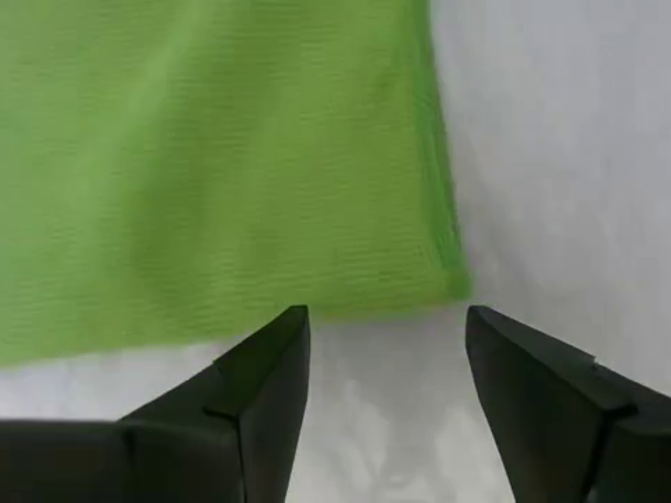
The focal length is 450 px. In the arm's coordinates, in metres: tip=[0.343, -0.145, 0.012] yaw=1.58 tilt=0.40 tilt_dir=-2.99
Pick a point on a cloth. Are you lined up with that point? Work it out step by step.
Cloth: at (172, 158)
Where the gripper would land: (389, 328)
Offset right in the image ≈ -0.059 m
Offset up in the image ≈ 0.047 m
Image right, in the arm's axes = (cos(yaw), sin(yaw)) = (cos(1.58), sin(1.58)) = (-0.009, 1.000)
Image up, in the arm's axes = (-sin(yaw), cos(yaw)) = (-1.000, -0.009)
Move = offset right × image right + offset up × image up = -0.059 × (-0.009, 1.000) + 0.047 × (-1.000, -0.009) = (-0.046, -0.059) m
Goal = tip + move = (0.343, -0.145) + (-0.046, -0.059) = (0.297, -0.204) m
Distance to move = √((-0.046)² + (-0.059)²) = 0.075 m
Lined up (within 0.02 m)? 0.075 ≥ 0.02, so no
